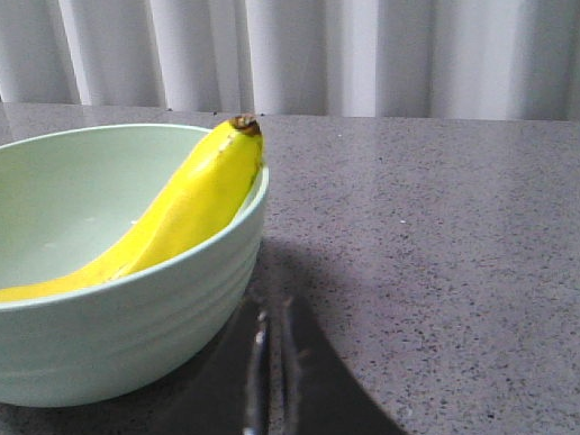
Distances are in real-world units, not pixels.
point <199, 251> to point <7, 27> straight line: 69.3cm
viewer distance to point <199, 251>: 21.4cm
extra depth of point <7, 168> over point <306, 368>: 25.2cm
